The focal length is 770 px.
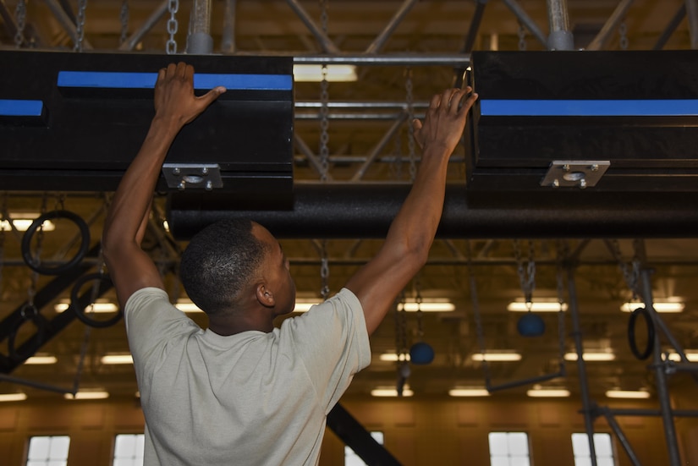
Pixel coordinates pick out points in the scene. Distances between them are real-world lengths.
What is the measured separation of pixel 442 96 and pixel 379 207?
0.78 metres

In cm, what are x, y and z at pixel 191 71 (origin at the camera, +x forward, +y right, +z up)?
(206, -42, 43)

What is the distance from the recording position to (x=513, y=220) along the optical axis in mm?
2707

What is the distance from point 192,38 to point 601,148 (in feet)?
4.50

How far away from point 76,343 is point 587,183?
12.3 meters

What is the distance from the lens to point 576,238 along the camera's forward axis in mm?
2803

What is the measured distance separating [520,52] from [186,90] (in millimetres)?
924

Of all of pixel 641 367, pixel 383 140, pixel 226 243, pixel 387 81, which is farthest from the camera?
pixel 641 367

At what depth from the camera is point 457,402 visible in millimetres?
16766

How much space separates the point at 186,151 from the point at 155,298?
0.48 metres

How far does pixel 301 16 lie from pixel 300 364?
7.58ft

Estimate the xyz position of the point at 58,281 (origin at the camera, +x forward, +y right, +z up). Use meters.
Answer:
(7.67, -2.90, -0.48)

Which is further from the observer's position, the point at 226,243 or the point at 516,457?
the point at 516,457

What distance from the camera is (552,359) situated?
1439cm

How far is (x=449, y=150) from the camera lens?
1.91 meters

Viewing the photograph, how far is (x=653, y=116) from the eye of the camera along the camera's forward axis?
2045mm

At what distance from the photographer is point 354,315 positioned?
1.59 meters

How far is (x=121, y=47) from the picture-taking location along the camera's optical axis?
10.7ft

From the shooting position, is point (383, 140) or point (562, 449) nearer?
point (383, 140)

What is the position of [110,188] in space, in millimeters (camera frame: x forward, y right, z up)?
(2178, -676, 127)

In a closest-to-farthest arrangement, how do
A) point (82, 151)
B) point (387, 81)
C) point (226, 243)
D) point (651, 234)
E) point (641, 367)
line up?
point (226, 243), point (82, 151), point (651, 234), point (387, 81), point (641, 367)

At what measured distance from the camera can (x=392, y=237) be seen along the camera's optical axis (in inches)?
67.2
